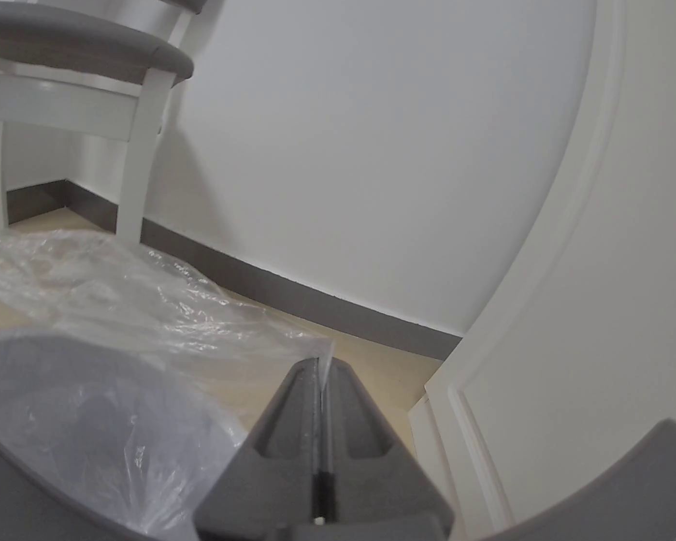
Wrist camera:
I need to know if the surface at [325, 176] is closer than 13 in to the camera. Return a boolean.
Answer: False
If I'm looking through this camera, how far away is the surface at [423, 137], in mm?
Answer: ~450 mm
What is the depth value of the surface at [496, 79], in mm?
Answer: ~388 mm
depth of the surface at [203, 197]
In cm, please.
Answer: ~50.2 cm
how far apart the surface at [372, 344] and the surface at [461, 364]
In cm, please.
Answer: ~29.6 cm
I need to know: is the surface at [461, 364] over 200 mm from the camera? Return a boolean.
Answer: True
